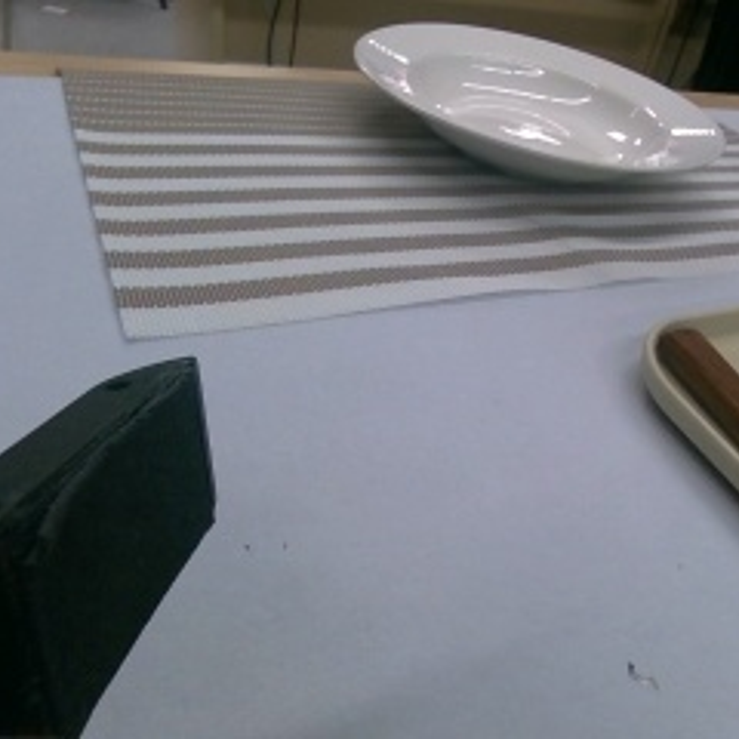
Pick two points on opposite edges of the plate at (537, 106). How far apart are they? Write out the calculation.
Physical size ≈ 19.5 cm
Edges: (357, 53), (710, 162)
Apparent size = √((710 - 357)² + (162 - 53)²) = 369 px
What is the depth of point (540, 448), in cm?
20.2
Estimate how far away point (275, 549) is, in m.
0.158
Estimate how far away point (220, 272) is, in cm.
23.4
